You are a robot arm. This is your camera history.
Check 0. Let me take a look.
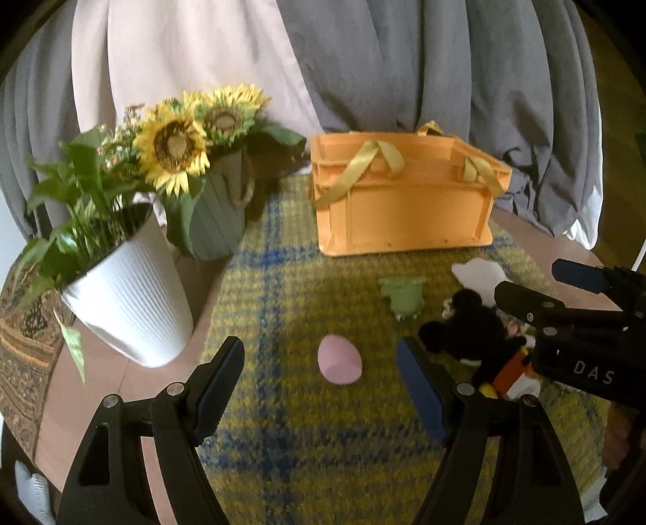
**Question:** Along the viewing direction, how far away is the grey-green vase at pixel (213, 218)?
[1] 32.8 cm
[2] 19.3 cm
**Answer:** [1]

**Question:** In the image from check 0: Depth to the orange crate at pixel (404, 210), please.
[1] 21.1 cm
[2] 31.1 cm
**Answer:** [2]

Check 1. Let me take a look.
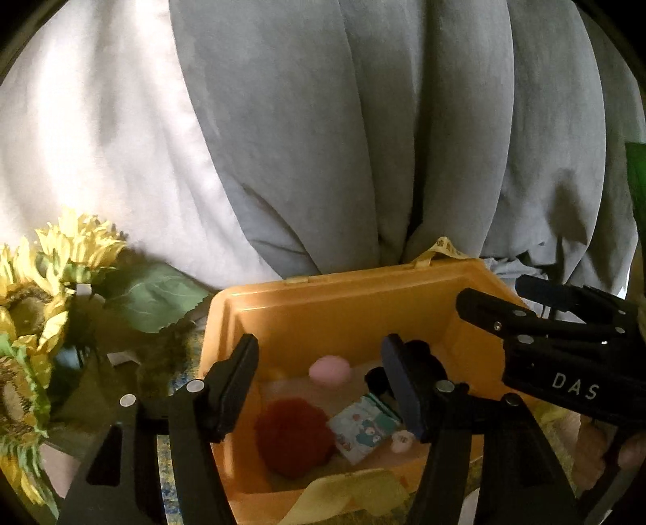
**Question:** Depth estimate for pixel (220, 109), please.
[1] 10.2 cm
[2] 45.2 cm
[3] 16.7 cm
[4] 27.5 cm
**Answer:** [3]

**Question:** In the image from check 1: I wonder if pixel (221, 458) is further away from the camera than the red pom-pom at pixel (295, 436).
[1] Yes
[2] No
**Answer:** [2]

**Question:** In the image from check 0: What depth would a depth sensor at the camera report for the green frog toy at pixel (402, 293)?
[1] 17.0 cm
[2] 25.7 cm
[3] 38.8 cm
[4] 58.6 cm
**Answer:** [2]

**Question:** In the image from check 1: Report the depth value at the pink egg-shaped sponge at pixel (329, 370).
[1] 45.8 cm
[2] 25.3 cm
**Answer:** [2]

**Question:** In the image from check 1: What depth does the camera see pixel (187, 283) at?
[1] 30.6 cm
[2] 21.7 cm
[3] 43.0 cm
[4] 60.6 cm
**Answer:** [2]

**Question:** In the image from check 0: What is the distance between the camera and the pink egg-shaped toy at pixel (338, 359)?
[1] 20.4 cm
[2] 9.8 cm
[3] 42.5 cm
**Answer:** [1]

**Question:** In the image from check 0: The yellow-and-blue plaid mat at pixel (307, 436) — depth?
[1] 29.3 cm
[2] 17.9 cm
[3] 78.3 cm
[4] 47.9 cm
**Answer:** [2]

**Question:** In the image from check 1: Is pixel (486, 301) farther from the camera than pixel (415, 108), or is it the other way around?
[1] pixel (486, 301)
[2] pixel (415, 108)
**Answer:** [2]

